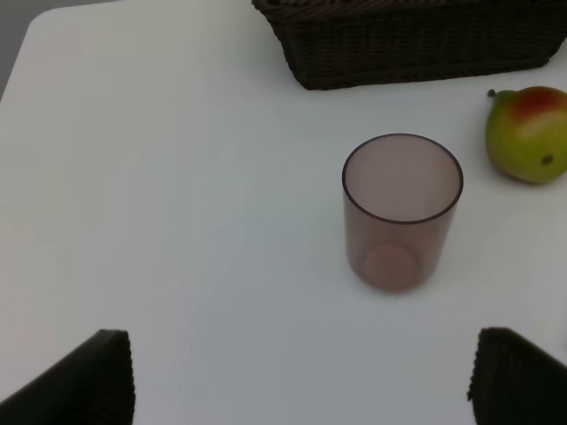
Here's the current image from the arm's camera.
### The mango near 529,134 left of the gripper? Yes or no?
No.

### The cup near 403,211, relative to the gripper: left side or right side?
Right.

### Would the hand remain short of the cup near 403,211 following a 50 cm forward move along its axis? Yes or no?
No.

